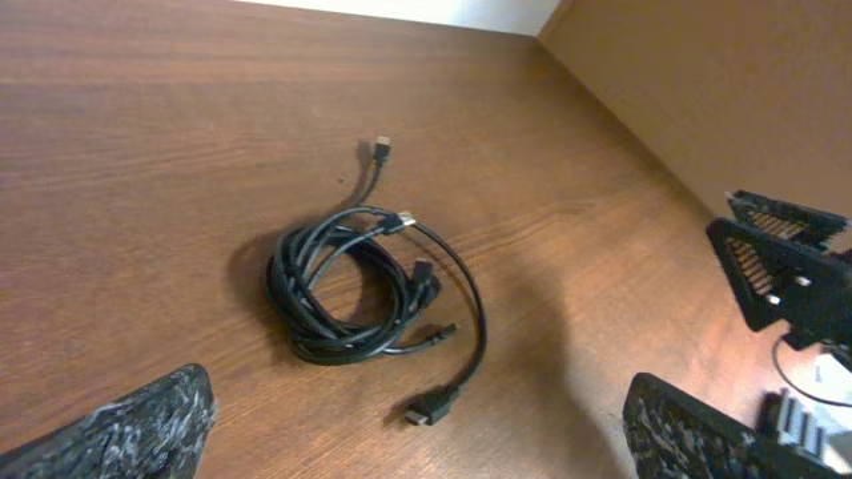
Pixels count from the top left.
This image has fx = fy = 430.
Input: How much should the claw move across and up or down to aim at the plug at (x=430, y=406)? Report lengths in centimeters.
Output: 0.2 to the right; 16.6 down
Input: So how far away from us is the plug at (x=430, y=406) in this picture? Report lengths in centimeters.
Output: 30.3
